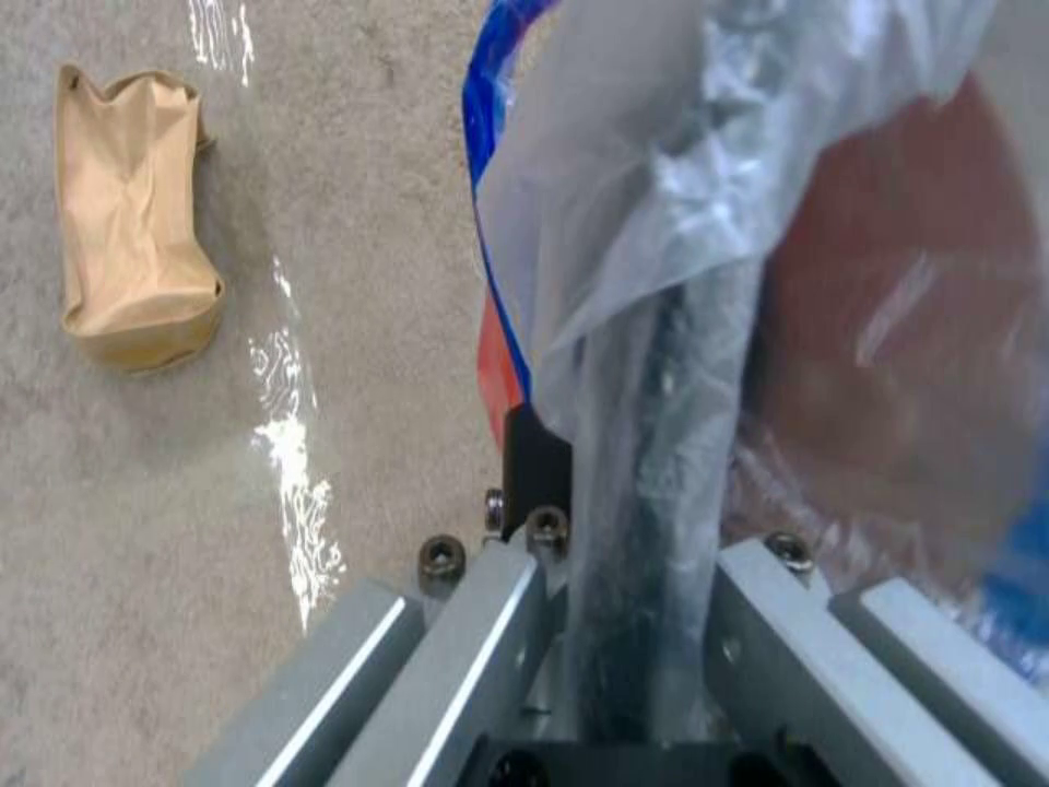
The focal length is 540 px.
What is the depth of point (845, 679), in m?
0.071
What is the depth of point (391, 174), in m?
0.436
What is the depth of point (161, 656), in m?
0.396
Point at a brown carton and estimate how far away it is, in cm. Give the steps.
Position in the image: (130, 261)
Endpoints: (59, 220), (193, 213)
Span in the image = √((193 - 59)² + (220 - 213)²) = 134 px
Physical span ≈ 8.6 cm
Distance = focal length · physical span / span in the image = 540 · 8.6 / 134 = 34.7 cm
